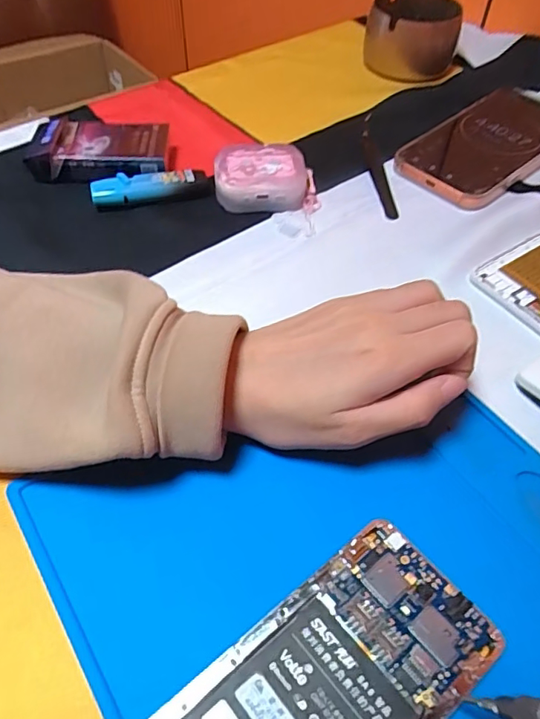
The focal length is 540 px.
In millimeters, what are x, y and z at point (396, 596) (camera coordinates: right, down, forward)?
(53, 99, 219)

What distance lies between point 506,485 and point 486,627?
74mm

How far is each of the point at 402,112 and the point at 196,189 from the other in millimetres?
216

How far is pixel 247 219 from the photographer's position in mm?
389

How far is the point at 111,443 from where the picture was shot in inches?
8.86

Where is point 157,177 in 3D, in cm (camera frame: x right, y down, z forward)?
(-8.2, -13.3, 39.9)

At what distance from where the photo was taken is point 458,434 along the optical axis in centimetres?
27.7

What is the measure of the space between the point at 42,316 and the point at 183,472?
0.324 feet

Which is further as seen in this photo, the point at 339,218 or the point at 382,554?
the point at 339,218

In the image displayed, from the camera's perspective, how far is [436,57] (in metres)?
0.52

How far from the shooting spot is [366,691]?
199mm

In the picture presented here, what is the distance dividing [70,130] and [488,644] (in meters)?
0.43

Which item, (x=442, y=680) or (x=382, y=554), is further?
(x=382, y=554)

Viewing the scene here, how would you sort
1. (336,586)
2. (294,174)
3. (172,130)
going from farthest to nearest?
(172,130)
(294,174)
(336,586)

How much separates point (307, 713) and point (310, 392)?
0.13m

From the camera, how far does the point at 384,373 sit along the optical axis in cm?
23.4

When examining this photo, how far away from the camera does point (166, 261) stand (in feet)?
1.17

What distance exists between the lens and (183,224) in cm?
38.3

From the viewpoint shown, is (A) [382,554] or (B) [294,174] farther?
(B) [294,174]

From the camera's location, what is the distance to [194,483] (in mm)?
258

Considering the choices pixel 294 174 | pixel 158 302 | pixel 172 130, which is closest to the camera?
pixel 158 302

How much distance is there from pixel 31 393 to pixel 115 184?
0.21 metres

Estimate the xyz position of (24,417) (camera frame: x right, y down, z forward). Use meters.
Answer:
(-0.111, 0.026, 0.241)
